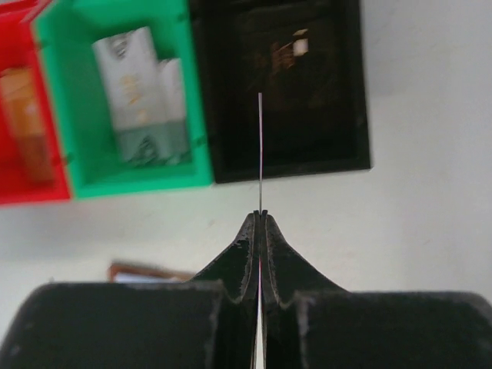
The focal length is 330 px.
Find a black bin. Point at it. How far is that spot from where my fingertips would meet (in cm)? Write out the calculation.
Where the fingertips would meet: pixel (259, 222), depth ≈ 14.9 cm
Black bin: pixel (280, 48), depth ≈ 28.7 cm
Ahead = object depth - fingertip depth = 28.7 - 14.9 = 13.8 cm
Right of the fingertips ≈ 1.6 cm
Down from the fingertips ≈ -13.5 cm
Total distance = √(ahead² + right² + down²) = √(13.8² + 1.6² + (-13.5)²) = 19.4 cm
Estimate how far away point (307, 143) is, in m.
0.295
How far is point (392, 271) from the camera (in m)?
0.332
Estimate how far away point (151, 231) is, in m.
0.358
